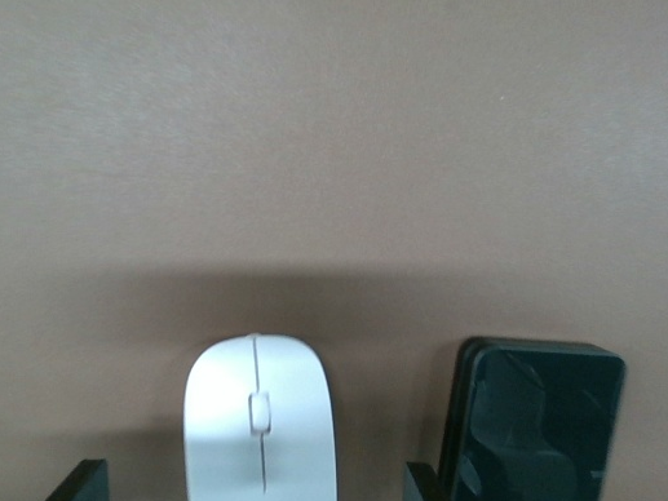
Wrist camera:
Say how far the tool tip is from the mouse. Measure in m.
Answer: Approx. 0.021 m
